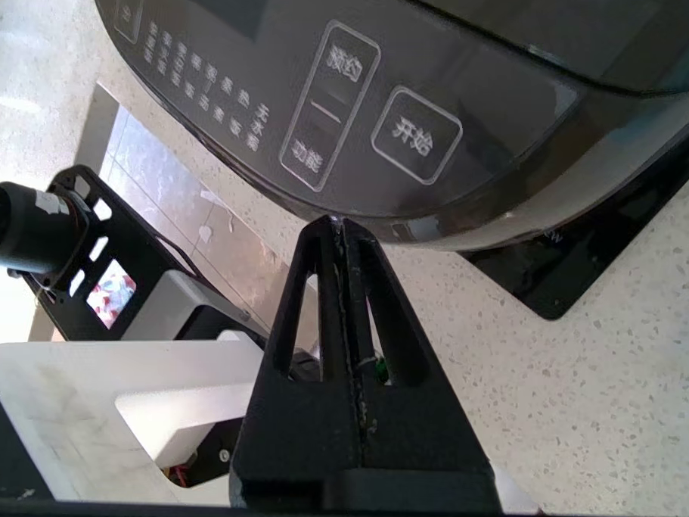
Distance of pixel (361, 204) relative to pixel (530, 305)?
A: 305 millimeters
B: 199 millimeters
B

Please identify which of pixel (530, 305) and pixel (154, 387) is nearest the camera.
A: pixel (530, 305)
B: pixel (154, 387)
B

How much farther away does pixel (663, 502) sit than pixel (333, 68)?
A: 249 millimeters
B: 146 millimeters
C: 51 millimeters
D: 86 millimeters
B

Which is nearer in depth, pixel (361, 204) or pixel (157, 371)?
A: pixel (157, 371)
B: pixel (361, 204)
B

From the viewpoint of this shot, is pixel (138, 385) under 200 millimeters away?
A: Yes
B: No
B

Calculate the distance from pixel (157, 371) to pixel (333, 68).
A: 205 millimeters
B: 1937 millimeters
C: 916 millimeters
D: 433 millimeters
A

